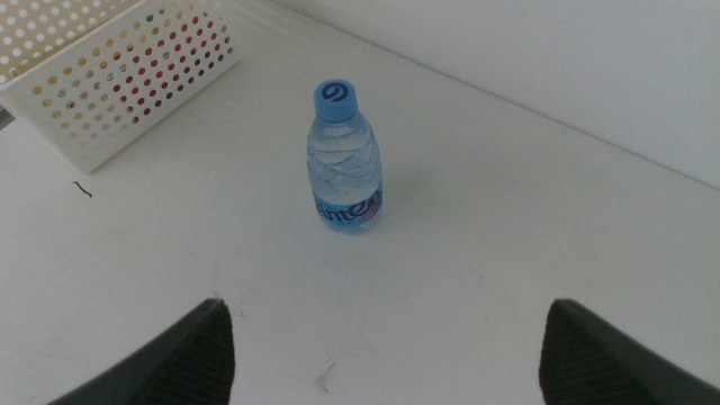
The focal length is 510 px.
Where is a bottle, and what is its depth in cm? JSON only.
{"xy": [343, 151], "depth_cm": 39.7}
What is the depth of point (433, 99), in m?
0.59
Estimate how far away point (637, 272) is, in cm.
45.9
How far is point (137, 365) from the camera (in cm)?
8.6
